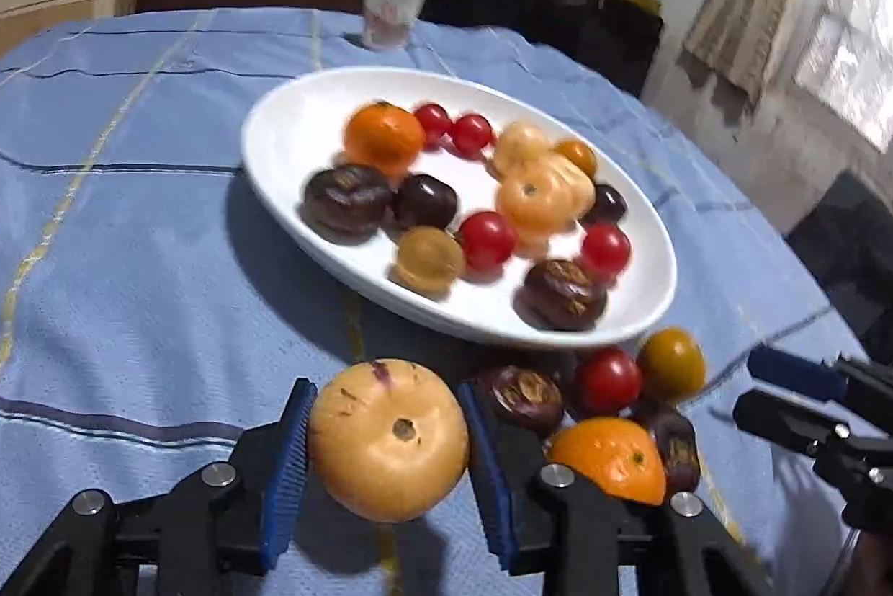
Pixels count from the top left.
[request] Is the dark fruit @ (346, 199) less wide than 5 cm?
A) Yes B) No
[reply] A
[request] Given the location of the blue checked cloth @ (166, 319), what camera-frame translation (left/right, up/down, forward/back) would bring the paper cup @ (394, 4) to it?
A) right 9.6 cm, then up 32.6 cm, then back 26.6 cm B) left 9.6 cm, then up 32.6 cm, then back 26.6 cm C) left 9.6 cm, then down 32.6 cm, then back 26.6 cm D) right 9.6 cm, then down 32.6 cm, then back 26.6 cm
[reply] C
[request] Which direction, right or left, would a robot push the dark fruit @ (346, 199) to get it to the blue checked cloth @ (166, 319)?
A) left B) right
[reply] A
